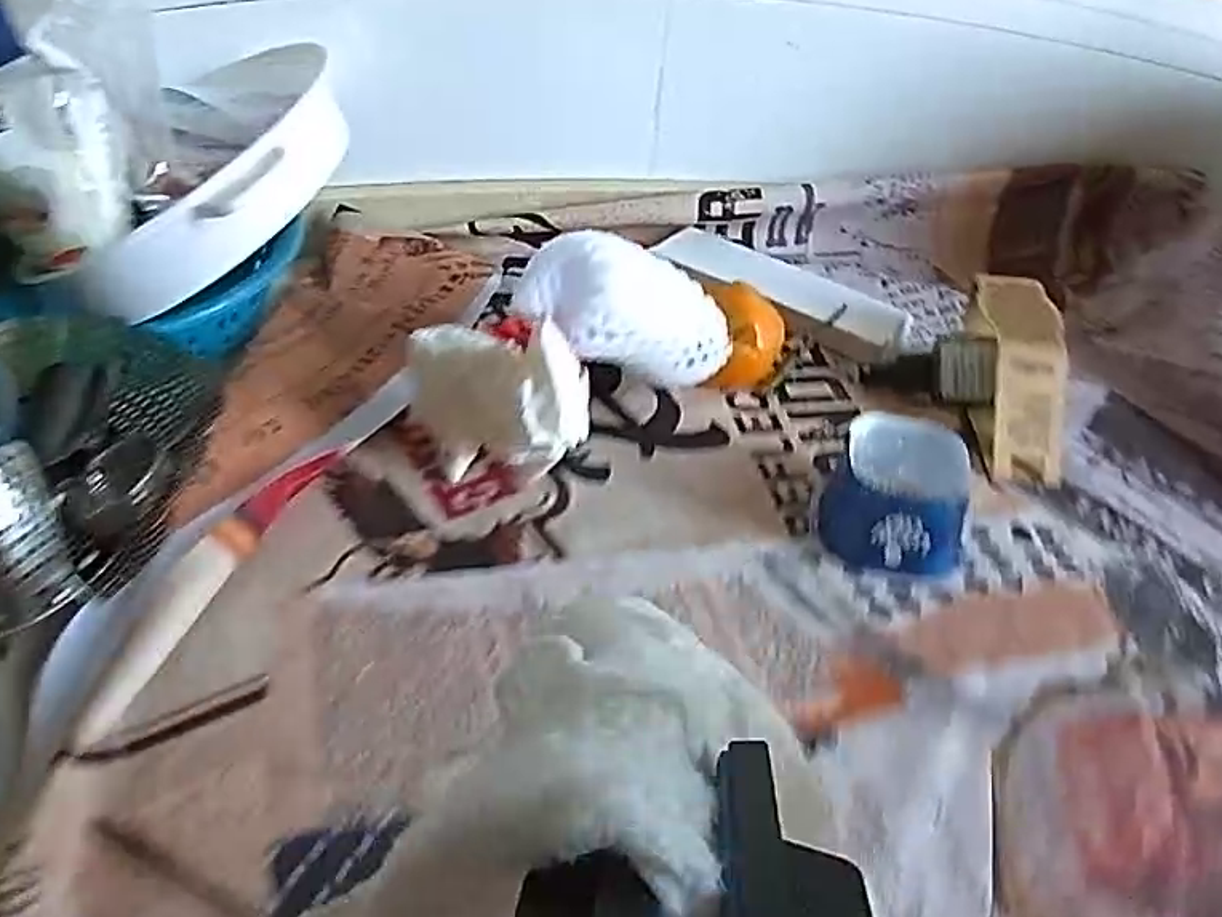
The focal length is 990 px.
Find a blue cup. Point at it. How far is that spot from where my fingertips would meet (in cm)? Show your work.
Where the fingertips would meet: at (693, 783), depth ≈ 13.1 cm
Blue cup: at (896, 498), depth ≈ 39.4 cm
Ahead = object depth - fingertip depth = 39.4 - 13.1 = 26.3 cm
Right of the fingertips ≈ 8.2 cm
Down from the fingertips ≈ -4.6 cm
Straight-line distance = √(ahead² + right² + down²) = √(26.3² + 8.2² + (-4.6)²) = 27.9 cm
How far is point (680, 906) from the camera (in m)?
0.091
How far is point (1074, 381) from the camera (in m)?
0.547
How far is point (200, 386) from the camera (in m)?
0.370
